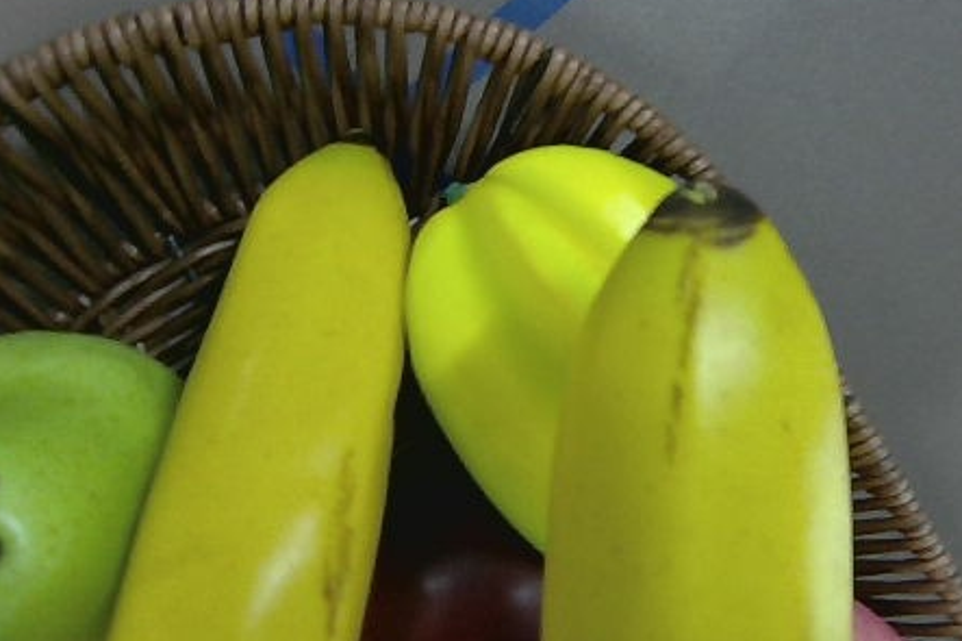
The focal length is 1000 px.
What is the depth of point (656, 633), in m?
0.116
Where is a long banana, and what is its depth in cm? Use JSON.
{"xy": [246, 581], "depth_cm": 15.3}
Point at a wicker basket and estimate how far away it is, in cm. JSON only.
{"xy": [87, 181], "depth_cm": 23.3}
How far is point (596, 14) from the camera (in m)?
0.280
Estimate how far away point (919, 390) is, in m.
0.300
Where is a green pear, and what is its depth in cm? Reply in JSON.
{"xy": [38, 429], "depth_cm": 17.9}
